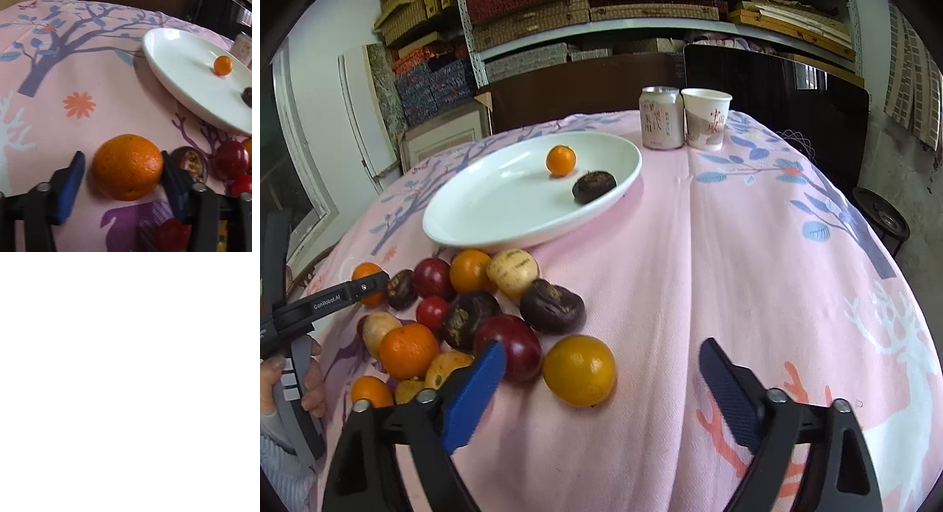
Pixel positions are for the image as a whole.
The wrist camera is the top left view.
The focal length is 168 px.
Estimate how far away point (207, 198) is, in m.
0.065
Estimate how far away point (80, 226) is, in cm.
9.4
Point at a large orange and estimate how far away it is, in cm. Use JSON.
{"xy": [127, 166], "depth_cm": 9.2}
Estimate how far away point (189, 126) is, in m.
0.173
